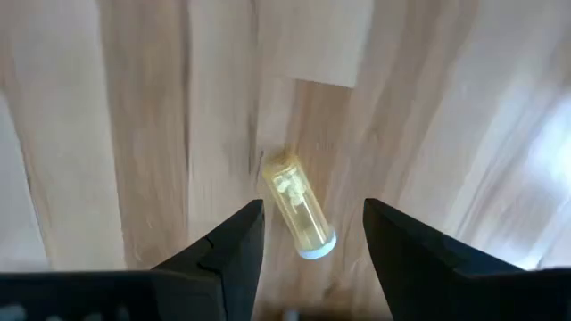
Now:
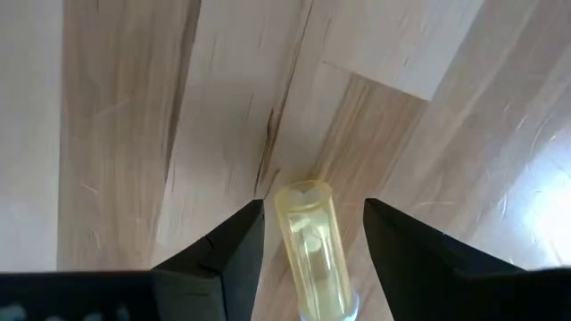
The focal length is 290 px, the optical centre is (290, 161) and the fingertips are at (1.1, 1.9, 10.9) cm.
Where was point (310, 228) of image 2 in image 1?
[291, 188]
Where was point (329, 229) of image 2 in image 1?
[304, 186]
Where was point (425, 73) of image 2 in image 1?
[344, 67]
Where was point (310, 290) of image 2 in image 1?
[301, 235]
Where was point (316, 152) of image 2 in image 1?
[285, 136]
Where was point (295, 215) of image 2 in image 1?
[279, 179]
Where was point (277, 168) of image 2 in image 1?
[261, 151]
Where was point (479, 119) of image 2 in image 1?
[390, 93]
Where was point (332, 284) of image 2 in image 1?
[316, 228]
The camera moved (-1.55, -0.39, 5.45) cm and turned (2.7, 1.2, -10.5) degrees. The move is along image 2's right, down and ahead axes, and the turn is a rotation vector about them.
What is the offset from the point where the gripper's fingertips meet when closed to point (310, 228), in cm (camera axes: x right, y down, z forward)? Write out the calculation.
In image 1: (291, 188)
Lens distortion: small
Without the rotation = (291, 188) rotated by (-2.7, -1.2, 10.5) degrees = (279, 201)
Parallax in x = 279 - 310 = -31 px
Pixels from centre = 279 - 290 = -11 px
Depth = (focal length * move right - pixels from centre * move ahead) / parallax = (290 * (-1.55) - (-11) * 5.45) / (-31) = (-449.5 - (-59.95)) / (-31) = -389.55 / (-31) = 12.6 cm
Right of the camera = (x - centre x) * depth / focal length = (310 - 290) * 12.6 / 290 = 0.9 cm
Down from the camera = (y - centre y) * depth / focal length = (228 - 161) * 12.6 / 290 = 2.9 cm
From the fingertips = (right, down, depth) - fingertips = (0.9, 2.9, 12.6) - (1.1, 1.9, 10.9) = (-0.2, 1.0, 1.7) cm
Between the fingers? maybe
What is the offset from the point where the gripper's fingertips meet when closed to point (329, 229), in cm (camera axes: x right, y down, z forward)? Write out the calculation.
In image 1: (304, 186)
Lens distortion: small
Without the rotation = (304, 186) rotated by (-2.7, -1.2, 10.5) degrees = (292, 201)
Parallax in x = 292 - 329 = -37 px
Pixels from centre = 292 - 290 = 2 px
Depth = (focal length * move right - pixels from centre * move ahead) / parallax = (290 * (-1.55) - 2 * 5.45) / (-37) = (-449.5 - 10.9) / (-37) = -460.4 / (-37) = 12.4 cm
Right of the camera = (x - centre x) * depth / focal length = (329 - 290) * 12.4 / 290 = 1.7 cm
Down from the camera = (y - centre y) * depth / focal length = (229 - 161) * 12.4 / 290 = 2.9 cm
From the fingertips = (right, down, depth) - fingertips = (1.7, 2.9, 12.4) - (1.1, 1.9, 10.9) = (0.6, 1.0, 1.5) cm
Between the fingers? maybe
